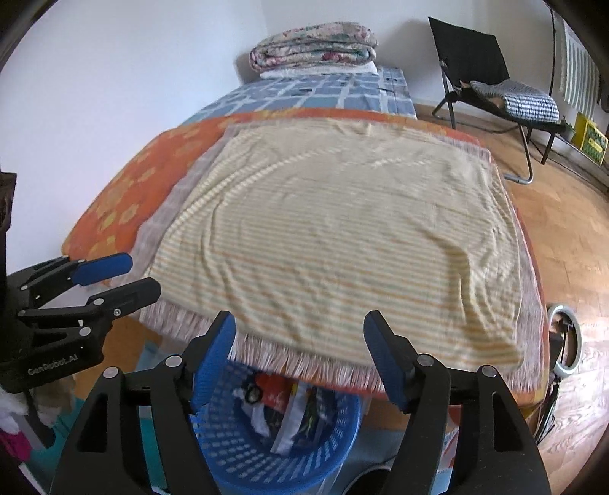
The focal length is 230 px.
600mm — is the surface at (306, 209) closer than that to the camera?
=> yes
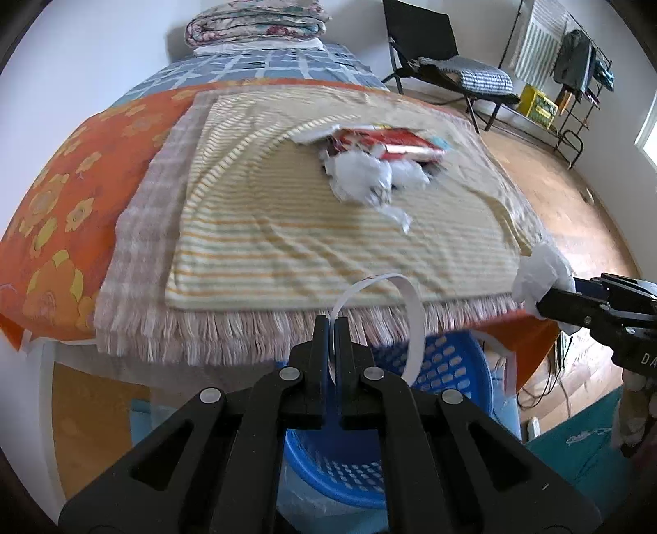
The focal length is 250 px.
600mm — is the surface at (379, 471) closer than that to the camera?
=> yes
